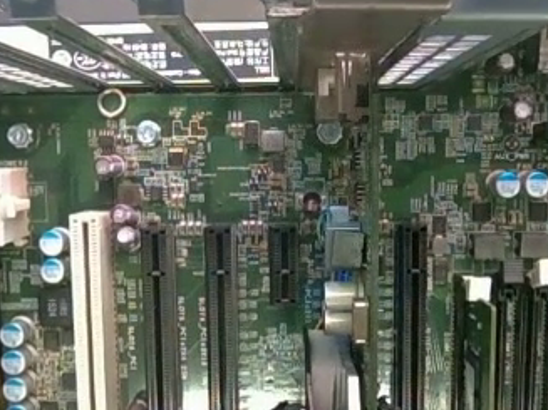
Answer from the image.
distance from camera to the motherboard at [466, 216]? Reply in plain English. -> The camera is separated from the motherboard at [466, 216] by 8.4 inches.
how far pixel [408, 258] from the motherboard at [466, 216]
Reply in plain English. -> Between pixel [408, 258] and the motherboard at [466, 216], the distance is 0.9 inches.
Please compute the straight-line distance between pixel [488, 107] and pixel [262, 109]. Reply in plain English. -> As the crow flies, pixel [488, 107] to pixel [262, 109] is 2.9 inches.
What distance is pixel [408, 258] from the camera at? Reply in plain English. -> Seen from the camera, pixel [408, 258] lies at a depth of 8.4 inches.
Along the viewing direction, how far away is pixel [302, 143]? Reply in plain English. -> Looking through the camera, pixel [302, 143] is about 8.4 inches away.
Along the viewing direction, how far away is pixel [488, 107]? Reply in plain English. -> The range from the camera to pixel [488, 107] is 8.3 inches.
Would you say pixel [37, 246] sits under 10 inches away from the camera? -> Yes.
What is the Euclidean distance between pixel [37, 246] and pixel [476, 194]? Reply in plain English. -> Straight-line distance, pixel [37, 246] to pixel [476, 194]: 5.7 inches.
